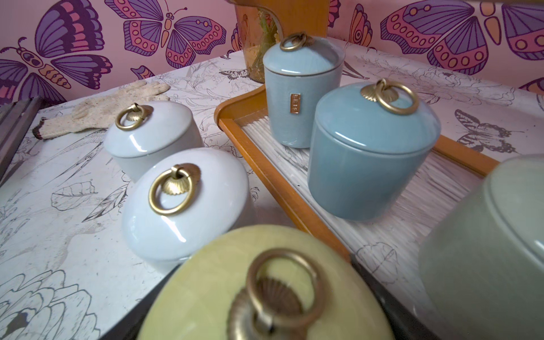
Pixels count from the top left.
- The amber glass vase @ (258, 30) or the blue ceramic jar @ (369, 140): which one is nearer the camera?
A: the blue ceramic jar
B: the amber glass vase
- A
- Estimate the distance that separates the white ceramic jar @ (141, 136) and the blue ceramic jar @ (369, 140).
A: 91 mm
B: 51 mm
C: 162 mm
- C
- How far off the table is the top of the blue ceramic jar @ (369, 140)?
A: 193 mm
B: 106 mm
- B
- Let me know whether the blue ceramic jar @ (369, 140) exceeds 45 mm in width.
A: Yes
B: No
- A
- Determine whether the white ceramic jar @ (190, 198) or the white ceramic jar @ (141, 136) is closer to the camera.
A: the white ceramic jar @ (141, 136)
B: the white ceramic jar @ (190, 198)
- B
